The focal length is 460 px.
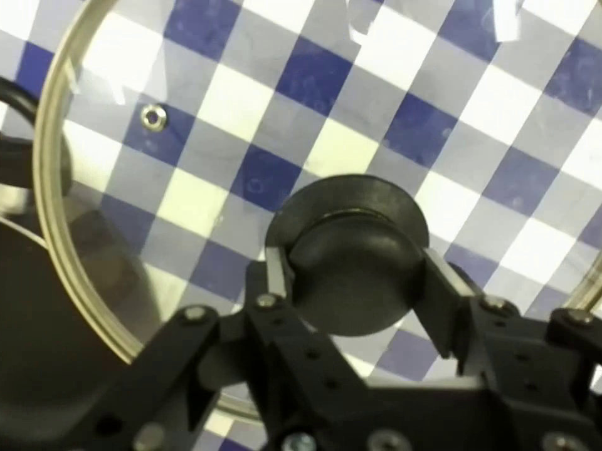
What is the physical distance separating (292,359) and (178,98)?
0.275 meters

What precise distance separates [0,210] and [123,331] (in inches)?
4.03

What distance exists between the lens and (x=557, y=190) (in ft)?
1.179

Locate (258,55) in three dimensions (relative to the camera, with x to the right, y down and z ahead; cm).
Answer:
(-3.1, -12.0, 32.3)

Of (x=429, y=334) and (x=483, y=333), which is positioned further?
(x=429, y=334)

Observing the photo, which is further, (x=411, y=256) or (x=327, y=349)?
(x=411, y=256)

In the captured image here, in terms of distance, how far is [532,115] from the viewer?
0.344 meters

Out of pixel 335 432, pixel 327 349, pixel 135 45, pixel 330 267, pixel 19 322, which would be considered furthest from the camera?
pixel 19 322

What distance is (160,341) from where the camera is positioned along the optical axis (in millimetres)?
106

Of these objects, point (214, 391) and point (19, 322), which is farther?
point (19, 322)

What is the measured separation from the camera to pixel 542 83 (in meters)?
0.339

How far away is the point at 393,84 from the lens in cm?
33.3

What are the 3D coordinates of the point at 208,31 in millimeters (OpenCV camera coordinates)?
(-65, -135, 317)

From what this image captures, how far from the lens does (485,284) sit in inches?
14.82

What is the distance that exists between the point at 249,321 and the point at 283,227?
0.058m

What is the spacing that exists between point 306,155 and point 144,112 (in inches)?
4.84

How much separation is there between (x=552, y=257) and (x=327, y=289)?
11.17 inches

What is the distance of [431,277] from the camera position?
6.12 inches

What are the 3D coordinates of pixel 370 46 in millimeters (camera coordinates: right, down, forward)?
(48, -125, 326)

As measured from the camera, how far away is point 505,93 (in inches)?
13.35

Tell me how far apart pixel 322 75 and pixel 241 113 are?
0.208 feet

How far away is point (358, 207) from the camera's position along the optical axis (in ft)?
0.555

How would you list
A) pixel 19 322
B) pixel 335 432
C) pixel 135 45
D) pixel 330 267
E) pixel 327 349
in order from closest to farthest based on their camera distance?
1. pixel 335 432
2. pixel 327 349
3. pixel 330 267
4. pixel 135 45
5. pixel 19 322
